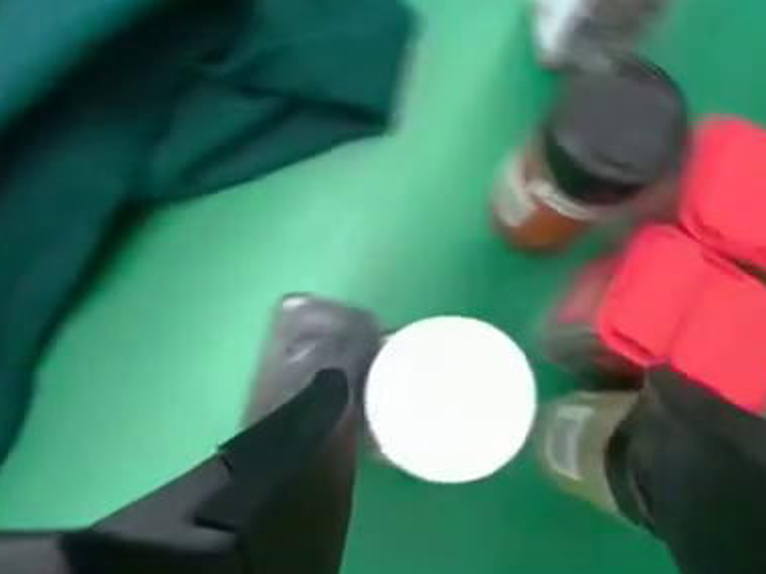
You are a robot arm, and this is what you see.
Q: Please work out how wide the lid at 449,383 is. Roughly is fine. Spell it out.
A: two inches
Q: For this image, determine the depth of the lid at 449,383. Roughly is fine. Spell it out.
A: seven inches
